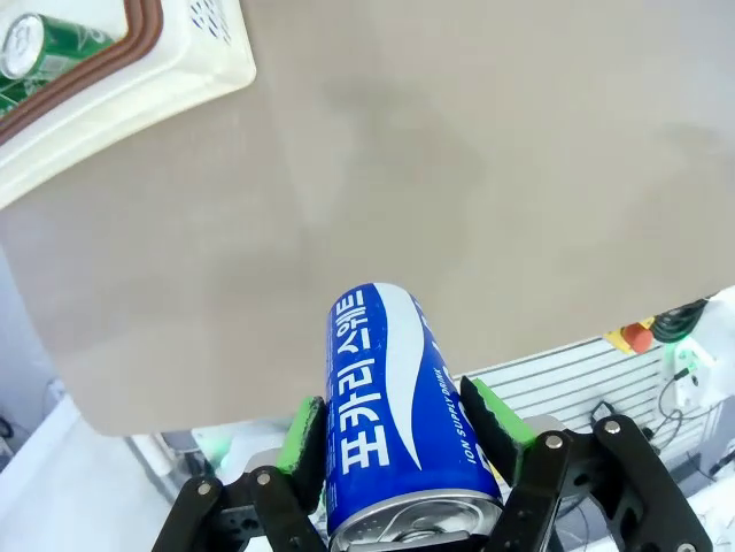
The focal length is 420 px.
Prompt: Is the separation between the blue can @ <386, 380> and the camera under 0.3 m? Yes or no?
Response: Yes.

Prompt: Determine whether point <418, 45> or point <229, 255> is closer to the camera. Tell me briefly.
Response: Between point <418, 45> and point <229, 255>, the one that comes first in depth is point <418, 45>.

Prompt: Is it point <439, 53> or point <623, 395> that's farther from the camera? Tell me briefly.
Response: Seen from the camera, of point <439, 53> and point <623, 395> the further one is point <623, 395>.

